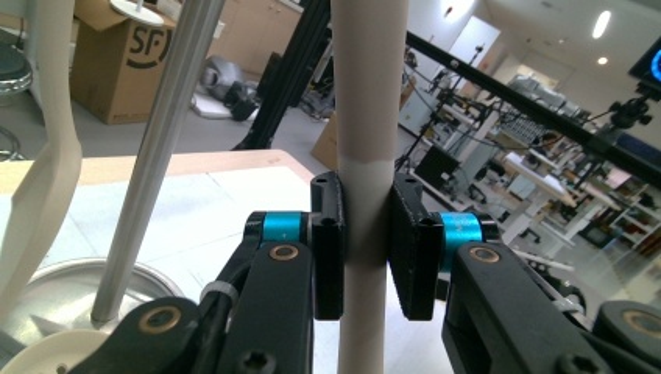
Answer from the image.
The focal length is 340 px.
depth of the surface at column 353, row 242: 9.5 cm
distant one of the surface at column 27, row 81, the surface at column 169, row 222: the surface at column 27, row 81
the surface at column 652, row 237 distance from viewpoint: 443.4 cm
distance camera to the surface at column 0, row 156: 107.4 cm
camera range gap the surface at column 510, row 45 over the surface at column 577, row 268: 96.5 cm
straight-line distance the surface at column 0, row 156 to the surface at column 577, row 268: 450.3 cm
